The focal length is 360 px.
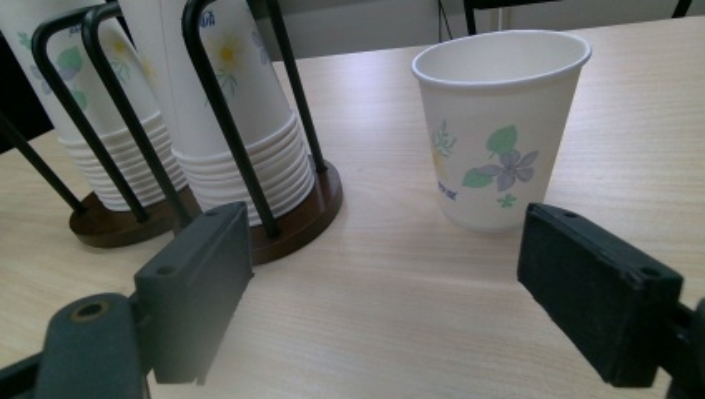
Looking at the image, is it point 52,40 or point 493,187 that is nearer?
point 493,187

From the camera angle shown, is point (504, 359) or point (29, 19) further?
point (29, 19)

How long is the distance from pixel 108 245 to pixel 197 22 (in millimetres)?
169

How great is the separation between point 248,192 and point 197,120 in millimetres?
41

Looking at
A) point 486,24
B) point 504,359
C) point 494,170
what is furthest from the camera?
point 486,24

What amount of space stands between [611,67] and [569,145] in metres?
0.15

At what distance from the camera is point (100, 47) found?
6.52 inches

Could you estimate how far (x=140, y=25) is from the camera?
0.508 ft

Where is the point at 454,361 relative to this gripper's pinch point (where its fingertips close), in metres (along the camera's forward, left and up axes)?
(0.019, -0.029, -0.053)

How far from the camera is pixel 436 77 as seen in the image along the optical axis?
0.597 feet

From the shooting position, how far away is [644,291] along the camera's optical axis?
6.0cm

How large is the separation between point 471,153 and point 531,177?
3.1 cm

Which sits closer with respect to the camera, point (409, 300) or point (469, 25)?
point (409, 300)

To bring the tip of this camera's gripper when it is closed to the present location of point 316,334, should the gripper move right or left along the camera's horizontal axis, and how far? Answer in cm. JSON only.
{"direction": "left", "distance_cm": 2.4}

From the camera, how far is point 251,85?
6.86 inches

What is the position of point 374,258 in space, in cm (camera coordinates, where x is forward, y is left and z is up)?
(18.3, -1.2, -3.0)

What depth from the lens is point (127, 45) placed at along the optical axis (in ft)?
0.73

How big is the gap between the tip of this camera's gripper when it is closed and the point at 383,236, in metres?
0.08

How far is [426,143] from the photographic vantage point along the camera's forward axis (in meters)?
0.27

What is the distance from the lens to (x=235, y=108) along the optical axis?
6.78 inches

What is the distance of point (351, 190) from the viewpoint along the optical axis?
0.778 feet

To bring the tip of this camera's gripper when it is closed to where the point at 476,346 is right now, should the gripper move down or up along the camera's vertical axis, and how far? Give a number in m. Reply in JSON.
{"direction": "down", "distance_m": 0.049}

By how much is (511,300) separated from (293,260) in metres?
0.11

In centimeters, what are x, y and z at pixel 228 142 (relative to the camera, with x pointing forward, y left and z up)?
(16.1, 5.5, 2.5)

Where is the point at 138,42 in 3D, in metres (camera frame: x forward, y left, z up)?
(0.161, 0.096, 0.070)

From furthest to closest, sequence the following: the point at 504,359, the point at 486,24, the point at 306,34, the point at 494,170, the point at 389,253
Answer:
the point at 306,34 → the point at 486,24 → the point at 389,253 → the point at 494,170 → the point at 504,359

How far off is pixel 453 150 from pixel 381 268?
0.07m
